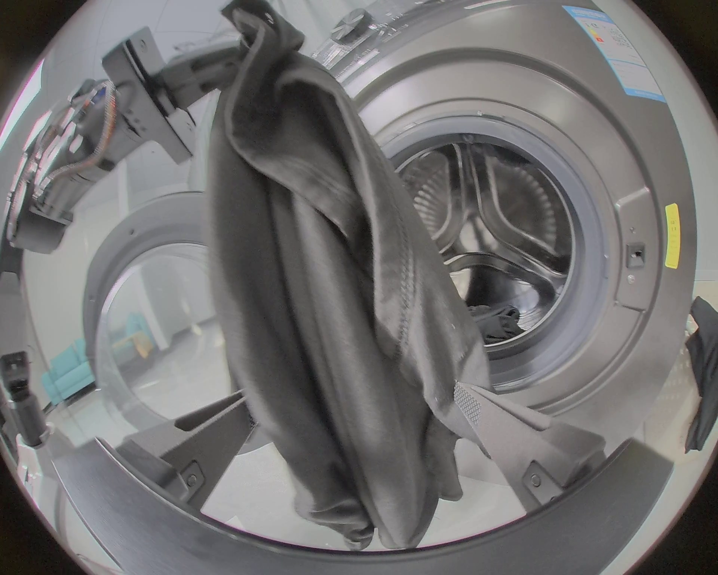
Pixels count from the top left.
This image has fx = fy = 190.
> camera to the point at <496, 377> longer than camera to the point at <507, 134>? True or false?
True.
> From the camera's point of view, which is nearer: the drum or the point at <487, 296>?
The drum.
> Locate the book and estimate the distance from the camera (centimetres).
Not found.
